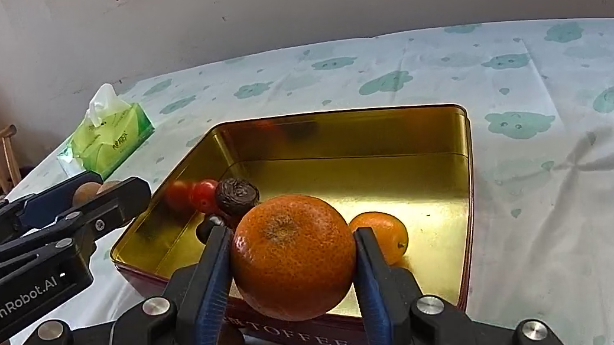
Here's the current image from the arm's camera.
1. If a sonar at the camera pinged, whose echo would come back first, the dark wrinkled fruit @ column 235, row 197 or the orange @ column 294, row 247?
the orange
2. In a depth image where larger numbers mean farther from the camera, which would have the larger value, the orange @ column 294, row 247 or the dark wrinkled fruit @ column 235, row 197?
the dark wrinkled fruit
